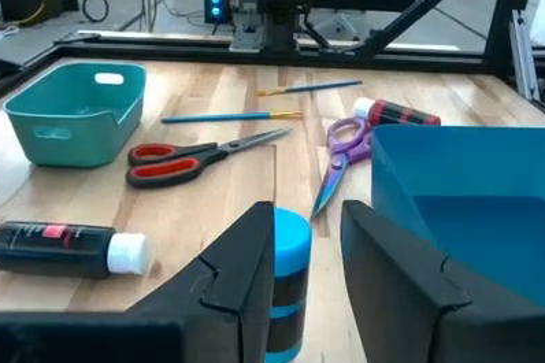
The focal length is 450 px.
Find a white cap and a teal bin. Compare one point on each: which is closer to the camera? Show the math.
White cap: at (126, 247), depth ~ 29.2 cm
Teal bin: at (84, 130), depth ~ 39.9 cm
Compare the depths: 29.2 < 39.9
Answer: white cap
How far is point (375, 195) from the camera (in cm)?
36.7
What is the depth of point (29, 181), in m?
0.40
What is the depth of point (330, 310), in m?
0.28
